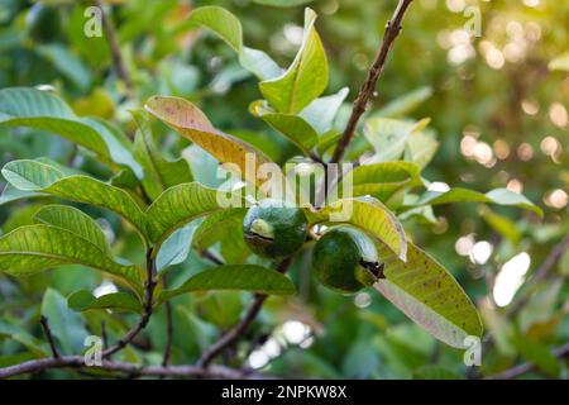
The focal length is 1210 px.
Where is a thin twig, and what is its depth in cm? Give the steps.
Position in the image: (239, 325)
Opposite edges: (202, 366), (290, 258)
Apparent size = sqrt((290 - 202)**2 + (366 - 258)**2) = 139 px
True size ~ 11.0 cm
Distance = focal length * true size / apparent size = 1210 * 11.0 / 139 = 95.8 cm
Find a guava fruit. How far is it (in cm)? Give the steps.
Position in the image: (345, 260)
Opposite edges: (316, 242), (377, 279)
Apparent size = sqrt((377 - 316)**2 + (279 - 242)**2) = 71 px
True size ~ 4.4 cm
Distance = focal length * true size / apparent size = 1210 * 4.4 / 71 = 75.0 cm
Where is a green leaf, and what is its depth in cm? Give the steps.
Position in the image: (235, 281)
Opposite edges: (162, 291), (288, 279)
Apparent size = sqrt((288 - 162)**2 + (291 - 279)**2) = 127 px
True size ~ 8.7 cm
Distance = focal length * true size / apparent size = 1210 * 8.7 / 127 = 82.9 cm
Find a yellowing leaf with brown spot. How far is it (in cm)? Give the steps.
Position in the image: (210, 137)
Opposite edges: (151, 98), (269, 176)
Apparent size = sqrt((269 - 151)**2 + (176 - 98)**2) = 141 px
True size ~ 9.1 cm
Distance = focal length * true size / apparent size = 1210 * 9.1 / 141 = 78.1 cm
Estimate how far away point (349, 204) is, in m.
0.735
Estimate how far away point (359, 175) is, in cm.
83.3
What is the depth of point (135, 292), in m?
0.827
